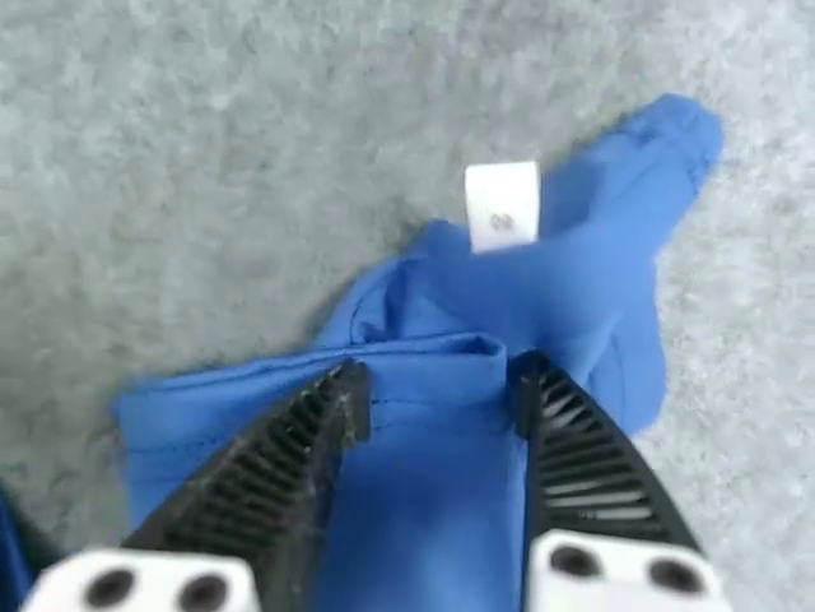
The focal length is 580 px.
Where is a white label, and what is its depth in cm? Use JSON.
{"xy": [499, 204], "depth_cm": 13.6}
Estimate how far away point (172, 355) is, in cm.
13.7
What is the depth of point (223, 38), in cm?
11.6
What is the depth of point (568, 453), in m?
0.097
